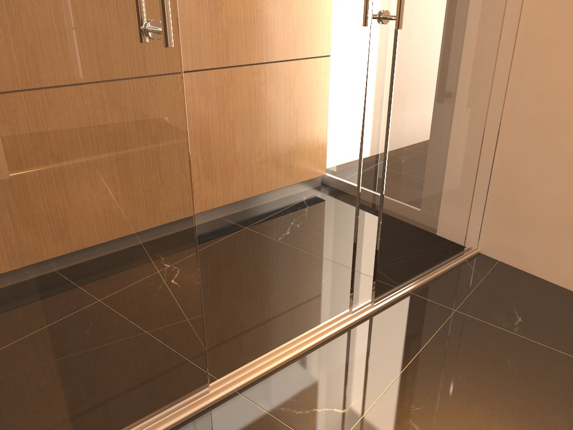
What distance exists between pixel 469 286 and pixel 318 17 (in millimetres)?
1849

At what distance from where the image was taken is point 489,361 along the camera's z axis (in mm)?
1966

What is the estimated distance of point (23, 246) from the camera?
1.20 metres

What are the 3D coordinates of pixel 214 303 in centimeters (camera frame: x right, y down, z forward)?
(-34, 41, 233)

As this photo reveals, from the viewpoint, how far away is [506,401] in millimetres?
1778

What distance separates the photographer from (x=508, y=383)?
73.1 inches

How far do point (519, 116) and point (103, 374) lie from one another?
6.98 ft

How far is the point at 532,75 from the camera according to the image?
2.30 meters

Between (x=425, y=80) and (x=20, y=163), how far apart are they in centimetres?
148

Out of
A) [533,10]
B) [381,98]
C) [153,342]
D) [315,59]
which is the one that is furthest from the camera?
[315,59]

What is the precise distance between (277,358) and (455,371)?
0.69m

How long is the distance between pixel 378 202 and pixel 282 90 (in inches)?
52.1

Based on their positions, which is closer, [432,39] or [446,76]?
[432,39]

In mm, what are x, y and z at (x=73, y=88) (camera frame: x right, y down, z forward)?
(-497, -296, 1158)

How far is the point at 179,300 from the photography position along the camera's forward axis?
1.57m

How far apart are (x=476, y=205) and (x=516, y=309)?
58 centimetres

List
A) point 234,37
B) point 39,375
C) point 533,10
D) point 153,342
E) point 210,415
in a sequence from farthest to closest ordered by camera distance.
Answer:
point 234,37 > point 533,10 > point 210,415 > point 153,342 > point 39,375

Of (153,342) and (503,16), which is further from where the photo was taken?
(503,16)

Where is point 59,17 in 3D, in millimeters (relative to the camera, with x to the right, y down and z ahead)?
(-499, -434, 1091)

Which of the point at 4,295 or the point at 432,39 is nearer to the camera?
the point at 4,295

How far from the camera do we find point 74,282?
1317 mm

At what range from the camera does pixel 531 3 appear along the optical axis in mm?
2215

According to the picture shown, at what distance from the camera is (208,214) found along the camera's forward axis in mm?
3112
